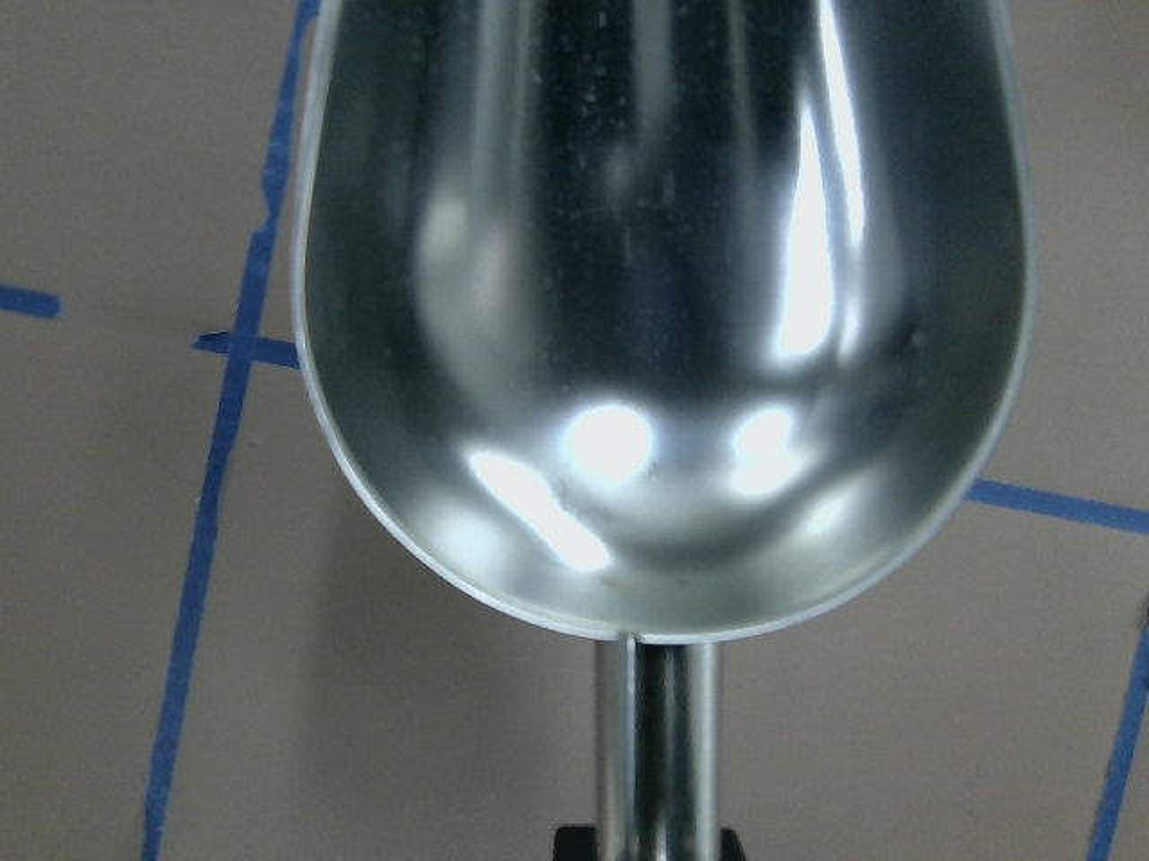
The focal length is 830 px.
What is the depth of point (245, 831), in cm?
34.3
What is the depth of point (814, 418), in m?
0.142
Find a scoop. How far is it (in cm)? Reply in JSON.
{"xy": [665, 296], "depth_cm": 14.2}
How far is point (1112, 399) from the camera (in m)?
0.352
